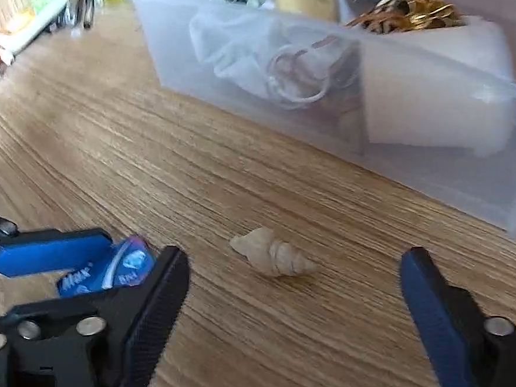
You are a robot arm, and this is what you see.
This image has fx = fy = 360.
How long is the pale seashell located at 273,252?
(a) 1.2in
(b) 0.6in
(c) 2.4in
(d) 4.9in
(a)
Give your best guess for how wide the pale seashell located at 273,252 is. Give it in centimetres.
1.7cm
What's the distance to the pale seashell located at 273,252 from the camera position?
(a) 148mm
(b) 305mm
(a)
